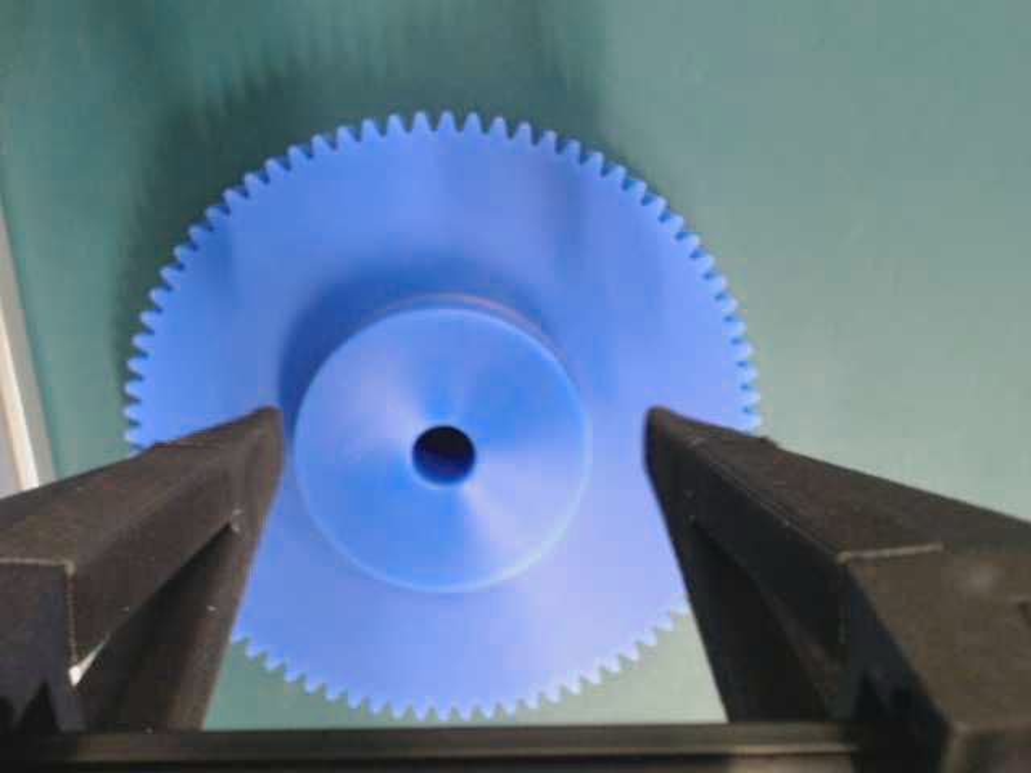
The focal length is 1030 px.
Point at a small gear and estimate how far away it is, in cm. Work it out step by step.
Location: (437, 430)
Edges: (309, 145), (599, 677)
Size in the image = sqrt((599 - 309)^2 + (677 - 145)^2) = 606 px
True size: about 12.2 cm
Depth = focal length * true size / size in the image = 1030 * 12.2 / 606 = 20.7 cm
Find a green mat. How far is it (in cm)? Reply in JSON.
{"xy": [838, 194], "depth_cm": 20.9}
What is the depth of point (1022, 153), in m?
0.208
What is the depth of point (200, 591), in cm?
13.6
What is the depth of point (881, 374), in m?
0.218
